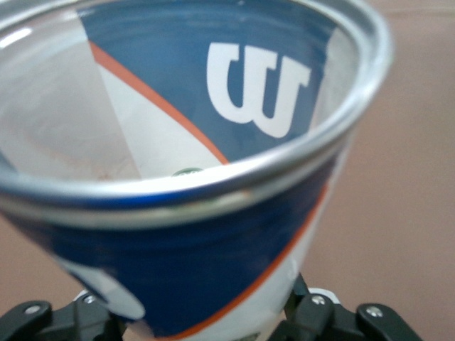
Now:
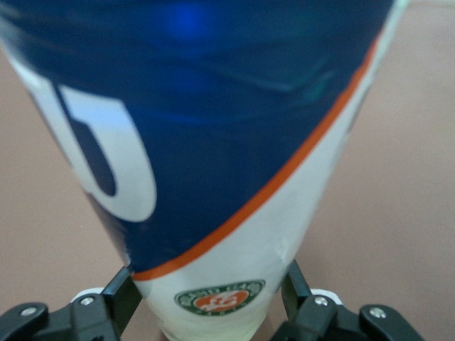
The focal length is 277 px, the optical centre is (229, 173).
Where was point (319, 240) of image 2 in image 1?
[323, 257]
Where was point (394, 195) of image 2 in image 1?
[395, 208]
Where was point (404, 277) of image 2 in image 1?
[408, 292]
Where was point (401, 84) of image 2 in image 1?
[398, 95]
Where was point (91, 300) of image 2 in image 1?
on the gripper
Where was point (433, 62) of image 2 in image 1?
[429, 72]
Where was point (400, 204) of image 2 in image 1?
[401, 218]
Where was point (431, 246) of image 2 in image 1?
[434, 259]
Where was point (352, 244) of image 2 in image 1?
[355, 260]
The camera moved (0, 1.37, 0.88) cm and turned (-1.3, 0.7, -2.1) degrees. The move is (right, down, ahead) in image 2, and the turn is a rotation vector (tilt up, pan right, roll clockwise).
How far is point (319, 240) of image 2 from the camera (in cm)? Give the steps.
Match in image 1: (323, 257)
Lens distortion: small
Without the rotation = (323, 257) rotated by (1.3, -0.7, 2.1) degrees = (316, 253)
Parallax in y = 253 - 240 = 13 px
Pixels from centre = 253 - 173 = 80 px
Depth = (focal length × move down - pixels from centre × move ahead) / parallax = (277 × 1.37 - 80 × 0.88) / 13 = (379.49 - 70.4) / 13 = 309.09 / 13 = 23.8 cm
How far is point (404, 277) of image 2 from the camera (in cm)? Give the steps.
Match in image 1: (408, 292)
Lens distortion: small
Without the rotation = (408, 292) rotated by (1.3, -0.7, 2.1) degrees = (397, 290)
Parallax in y = 290 - 277 = 13 px
Pixels from centre = 290 - 173 = 117 px
Depth = (focal length × move down - pixels from centre × move ahead) / parallax = (277 × 1.37 - 117 × 0.88) / 13 = (379.49 - 102.96) / 13 = 276.53 / 13 = 21.3 cm
